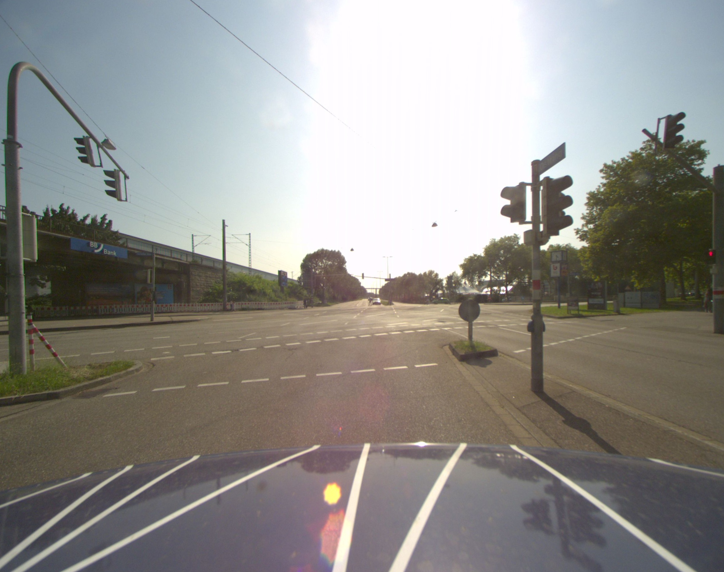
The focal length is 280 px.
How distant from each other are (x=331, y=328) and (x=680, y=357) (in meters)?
12.4

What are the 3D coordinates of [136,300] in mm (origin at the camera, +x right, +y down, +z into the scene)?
(-25446, 1748, 32527)

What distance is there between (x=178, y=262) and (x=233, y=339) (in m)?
28.9

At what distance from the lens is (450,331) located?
40.3 feet

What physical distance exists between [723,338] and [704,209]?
75.8 feet

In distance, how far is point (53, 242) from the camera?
21.8 m

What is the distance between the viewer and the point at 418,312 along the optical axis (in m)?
24.4

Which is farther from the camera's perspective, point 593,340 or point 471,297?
point 471,297

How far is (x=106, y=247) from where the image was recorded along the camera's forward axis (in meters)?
24.8

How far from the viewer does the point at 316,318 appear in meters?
20.4

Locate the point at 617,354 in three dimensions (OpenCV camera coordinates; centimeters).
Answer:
(711, 192, 768)

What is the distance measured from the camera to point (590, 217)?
33.8m

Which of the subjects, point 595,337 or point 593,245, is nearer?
point 595,337

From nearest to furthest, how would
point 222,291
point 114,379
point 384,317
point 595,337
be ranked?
point 114,379, point 595,337, point 384,317, point 222,291

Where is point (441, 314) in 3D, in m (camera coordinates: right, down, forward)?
(6.28, 2.27, 22.24)

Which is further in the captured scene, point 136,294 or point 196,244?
point 196,244

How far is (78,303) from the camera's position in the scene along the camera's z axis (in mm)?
30020

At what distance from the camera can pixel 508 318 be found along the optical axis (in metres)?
18.3

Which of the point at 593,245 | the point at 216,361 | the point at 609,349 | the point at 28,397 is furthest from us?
the point at 593,245

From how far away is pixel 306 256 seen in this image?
217 feet

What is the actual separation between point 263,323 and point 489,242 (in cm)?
7620

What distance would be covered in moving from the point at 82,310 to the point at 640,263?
57.8 m

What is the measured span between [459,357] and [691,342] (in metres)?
9.29
